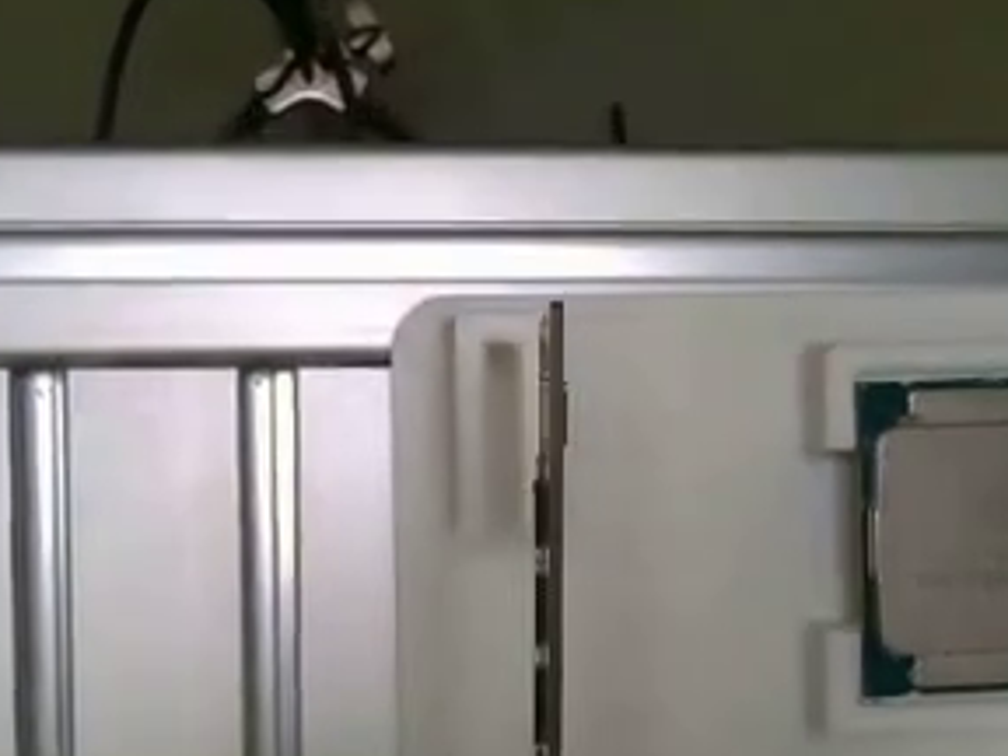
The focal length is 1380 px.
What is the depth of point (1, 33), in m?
1.06
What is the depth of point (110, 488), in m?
0.24
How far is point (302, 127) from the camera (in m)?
0.72
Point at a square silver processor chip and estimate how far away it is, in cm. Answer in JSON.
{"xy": [999, 481], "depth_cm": 22.6}
